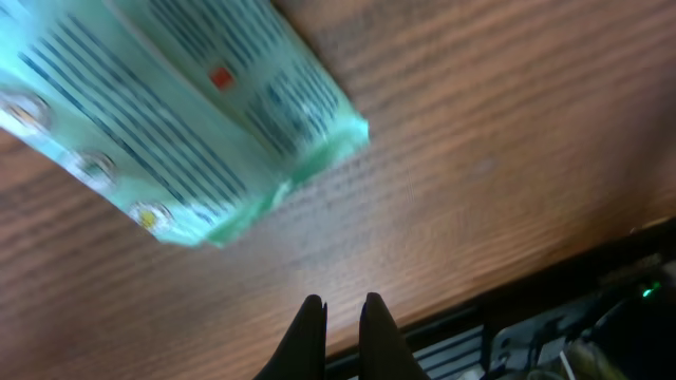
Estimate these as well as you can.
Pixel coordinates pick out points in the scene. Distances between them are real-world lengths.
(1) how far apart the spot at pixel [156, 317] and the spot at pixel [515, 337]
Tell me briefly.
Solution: Estimated: 21.4 centimeters.
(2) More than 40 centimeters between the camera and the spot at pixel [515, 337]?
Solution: no
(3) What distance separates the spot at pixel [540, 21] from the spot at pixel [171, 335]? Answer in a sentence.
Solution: My estimate is 21.6 centimeters.
